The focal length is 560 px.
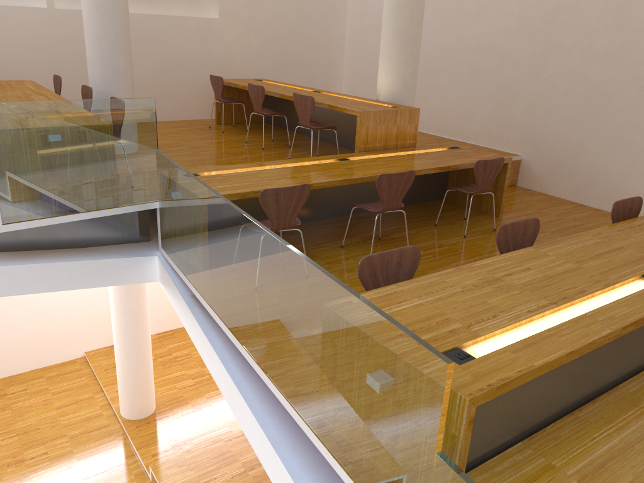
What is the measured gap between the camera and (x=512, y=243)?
10.4 ft

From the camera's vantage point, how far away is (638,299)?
2.48 metres

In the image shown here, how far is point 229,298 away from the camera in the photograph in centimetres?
316

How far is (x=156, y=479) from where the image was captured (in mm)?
5806

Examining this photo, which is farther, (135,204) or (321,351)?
(135,204)

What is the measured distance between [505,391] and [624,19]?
5132 mm

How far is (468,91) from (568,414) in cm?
572

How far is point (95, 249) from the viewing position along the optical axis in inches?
168

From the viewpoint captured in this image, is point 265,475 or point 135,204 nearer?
point 135,204

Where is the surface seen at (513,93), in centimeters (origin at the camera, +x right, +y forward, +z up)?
(229, 668, 177)

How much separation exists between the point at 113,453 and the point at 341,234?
390 cm

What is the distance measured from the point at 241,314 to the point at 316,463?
0.86 m

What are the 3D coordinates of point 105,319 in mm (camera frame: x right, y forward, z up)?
(-3195, 8249, -1158)

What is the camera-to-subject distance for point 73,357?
815 cm

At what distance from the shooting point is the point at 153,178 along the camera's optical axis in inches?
165

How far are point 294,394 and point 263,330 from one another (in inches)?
14.8

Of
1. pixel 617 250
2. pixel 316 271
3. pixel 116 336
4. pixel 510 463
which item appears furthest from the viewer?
pixel 116 336

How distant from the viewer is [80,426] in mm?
6815

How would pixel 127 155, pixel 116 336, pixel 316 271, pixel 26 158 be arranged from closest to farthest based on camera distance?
pixel 316 271, pixel 26 158, pixel 127 155, pixel 116 336

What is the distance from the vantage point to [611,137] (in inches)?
229

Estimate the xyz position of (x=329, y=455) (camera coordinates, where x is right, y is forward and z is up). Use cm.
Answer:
(3, 234, -90)

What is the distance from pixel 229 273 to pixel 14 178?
1.64m
